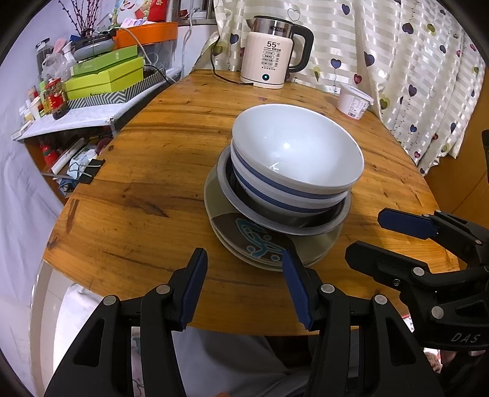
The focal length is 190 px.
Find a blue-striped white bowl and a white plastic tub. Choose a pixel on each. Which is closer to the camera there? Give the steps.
Blue-striped white bowl: at (275, 195), depth ≈ 12.2 cm
White plastic tub: at (354, 101), depth ≈ 41.7 cm
Depths: 12.2 < 41.7
Closer: blue-striped white bowl
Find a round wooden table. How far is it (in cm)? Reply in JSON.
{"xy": [147, 189], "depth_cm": 21.3}
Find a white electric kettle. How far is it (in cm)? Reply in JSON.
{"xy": [272, 52], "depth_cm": 39.6}
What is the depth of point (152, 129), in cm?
29.3
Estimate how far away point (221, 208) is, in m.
0.170
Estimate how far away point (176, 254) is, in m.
0.172
